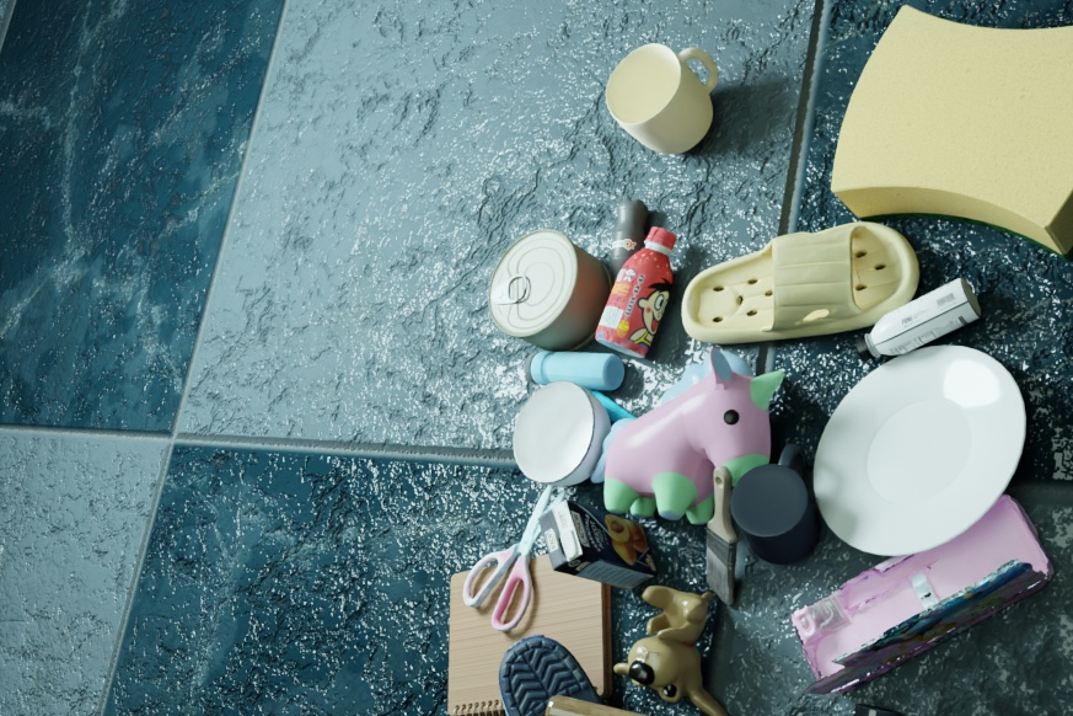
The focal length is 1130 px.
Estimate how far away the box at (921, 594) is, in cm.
95.2
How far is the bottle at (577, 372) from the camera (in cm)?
126.4
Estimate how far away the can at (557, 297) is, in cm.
128.6
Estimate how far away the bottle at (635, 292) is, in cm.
122.2
